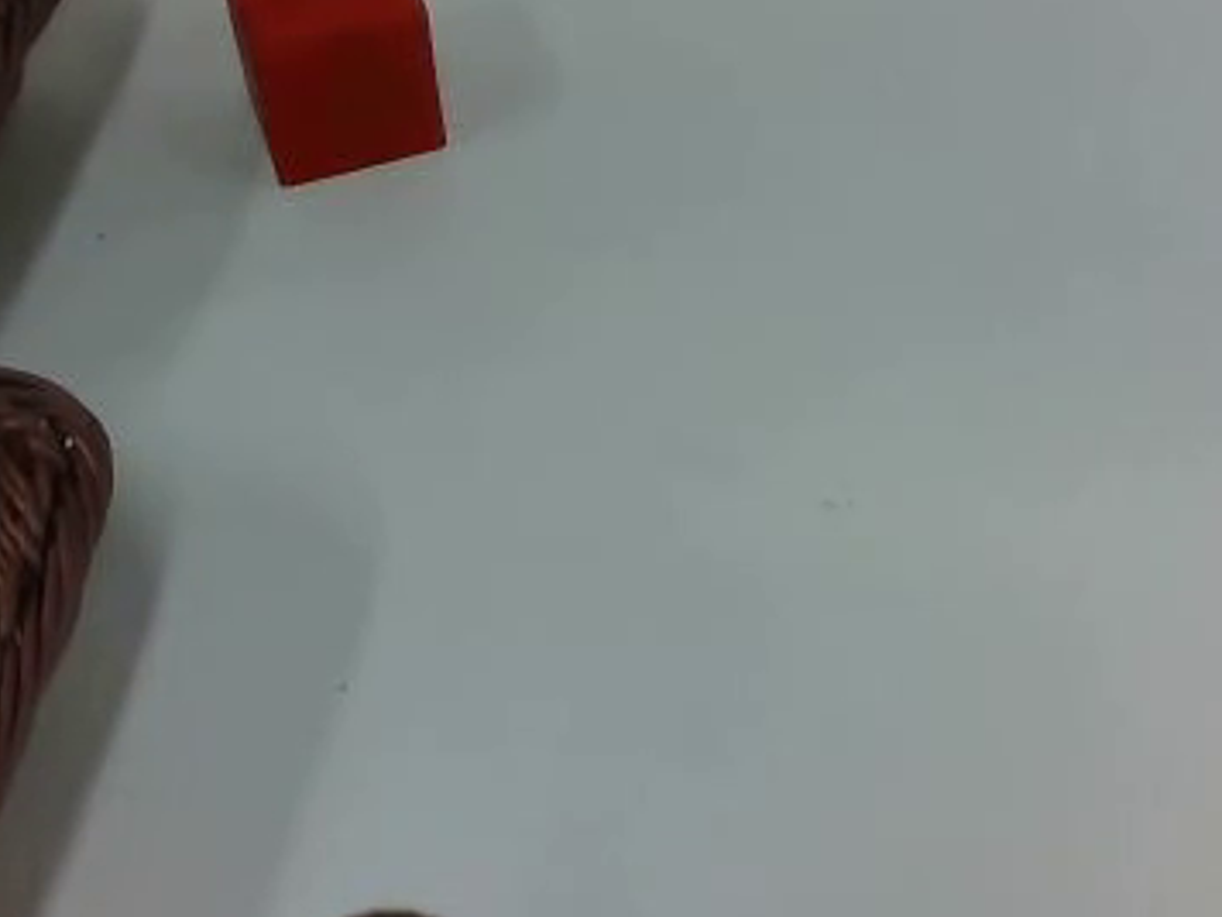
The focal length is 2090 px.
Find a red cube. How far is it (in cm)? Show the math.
Location: (331, 46)
Edges: (245, 68), (432, 21)
Apparent span = √((432 − 245)² + (68 − 21)²) = 193 px
True span ≈ 5.1 cm
Distance = focal length × true span / apparent span = 2090 × 5.1 / 193 = 55.2 cm
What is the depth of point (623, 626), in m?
0.476
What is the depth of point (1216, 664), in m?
0.457
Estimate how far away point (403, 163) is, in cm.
58.5
